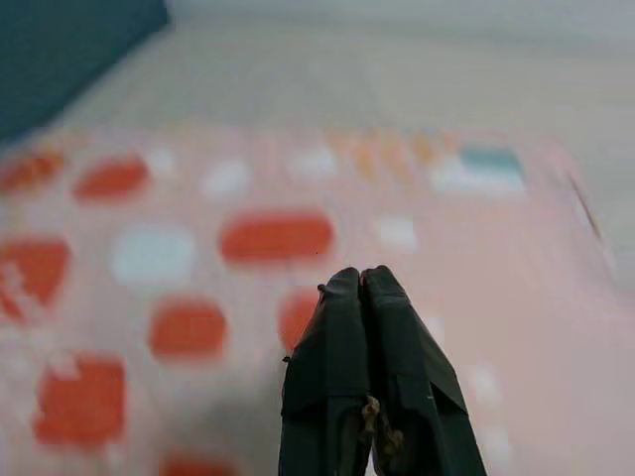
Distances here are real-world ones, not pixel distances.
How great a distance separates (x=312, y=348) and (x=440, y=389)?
2.3cm

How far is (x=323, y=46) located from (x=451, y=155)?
0.589 meters

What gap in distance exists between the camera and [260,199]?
0.942 ft

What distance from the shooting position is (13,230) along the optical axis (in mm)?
302

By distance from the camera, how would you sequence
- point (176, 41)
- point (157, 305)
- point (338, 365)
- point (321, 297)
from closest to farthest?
point (338, 365) → point (321, 297) → point (157, 305) → point (176, 41)

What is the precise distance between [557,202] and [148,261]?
0.280 m

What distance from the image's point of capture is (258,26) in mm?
861

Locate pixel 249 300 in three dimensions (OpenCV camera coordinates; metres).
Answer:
(-0.042, 0.041, 0.244)

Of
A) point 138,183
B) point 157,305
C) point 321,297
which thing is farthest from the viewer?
point 138,183

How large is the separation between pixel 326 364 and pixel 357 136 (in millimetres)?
287

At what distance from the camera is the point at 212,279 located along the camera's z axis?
0.255 m

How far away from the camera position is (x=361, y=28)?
2.756 ft

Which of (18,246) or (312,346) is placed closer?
(312,346)

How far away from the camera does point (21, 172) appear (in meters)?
0.346

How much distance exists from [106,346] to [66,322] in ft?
0.112

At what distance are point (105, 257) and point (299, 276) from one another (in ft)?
0.439

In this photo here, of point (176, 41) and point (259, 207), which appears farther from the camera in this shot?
point (176, 41)

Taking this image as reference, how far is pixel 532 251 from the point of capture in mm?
256

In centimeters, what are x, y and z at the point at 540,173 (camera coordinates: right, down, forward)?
(16.0, -4.4, 29.2)

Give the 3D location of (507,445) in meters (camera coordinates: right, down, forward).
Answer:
(0.089, 0.101, 0.192)

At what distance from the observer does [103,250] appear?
275 millimetres

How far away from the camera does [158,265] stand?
0.264 metres
